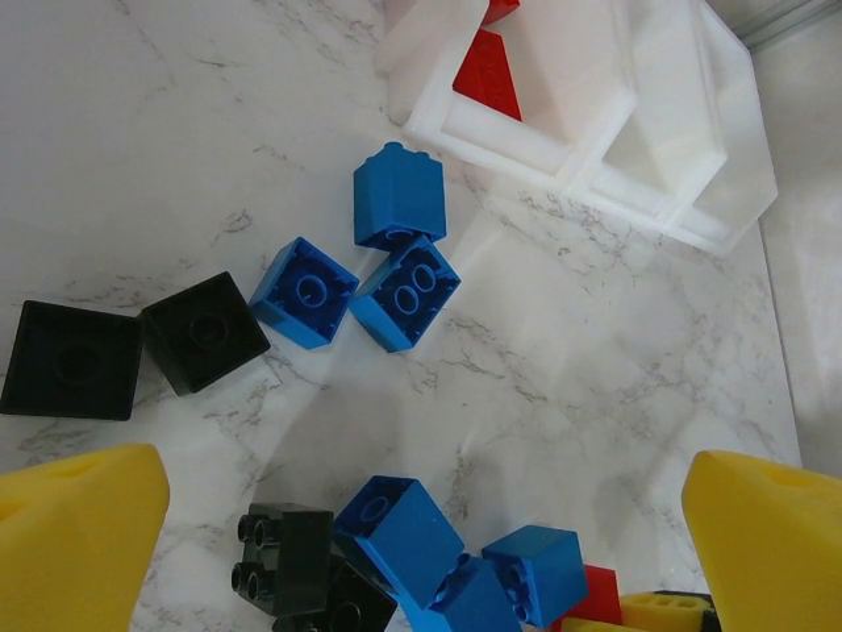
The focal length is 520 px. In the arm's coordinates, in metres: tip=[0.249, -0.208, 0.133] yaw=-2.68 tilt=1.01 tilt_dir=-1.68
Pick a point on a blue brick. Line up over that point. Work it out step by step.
Blue brick: at (303, 296)
Where the gripper would land: (207, 463)
Gap right in the image ~ 0.023 m
Gap up in the image ~ 0.062 m
Image right, in the arm's axes = (cos(yaw), sin(yaw)) = (cos(-2.68), sin(-2.68)) = (-0.895, -0.445)
Image up, in the arm's axes = (-sin(yaw), cos(yaw)) = (0.445, -0.895)
Move = gap right * image right + gap up * image up = 0.023 * (-0.895, -0.445) + 0.062 * (0.445, -0.895) = (0.007, -0.066) m
Goal = tip + move = (0.249, -0.208) + (0.007, -0.066) = (0.256, -0.274) m
Length of the move = sqrt(0.007**2 + (-0.066)**2) = 0.066 m
Lined up before moving (within 0.02 m)? 0.066 >= 0.02, so no
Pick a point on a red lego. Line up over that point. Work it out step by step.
Red lego: at (483, 79)
Where the gripper would land: (207, 463)
Gap right in the image ~ 0.124 m
Gap up in the image ~ 0.215 m
Image right, in the arm's axes = (cos(yaw), sin(yaw)) = (cos(-2.68), sin(-2.68)) = (-0.895, -0.445)
Image up, in the arm's axes = (-sin(yaw), cos(yaw)) = (0.445, -0.895)
Move = gap right * image right + gap up * image up = 0.124 * (-0.895, -0.445) + 0.215 * (0.445, -0.895) = (-0.015, -0.248) m
Goal = tip + move = (0.249, -0.208) + (-0.015, -0.248) = (0.234, -0.456) m
Length of the move = sqrt((-0.015)**2 + (-0.248)**2) = 0.248 m
Lined up before moving (within 0.02 m)? 0.248 >= 0.02, so no
